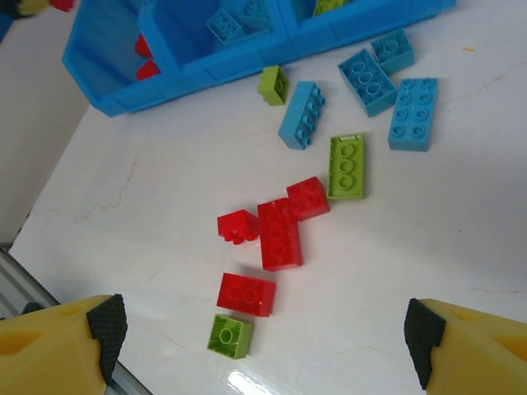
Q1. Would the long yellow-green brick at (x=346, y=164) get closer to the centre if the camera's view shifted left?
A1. no

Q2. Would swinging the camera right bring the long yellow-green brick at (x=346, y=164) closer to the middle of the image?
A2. yes

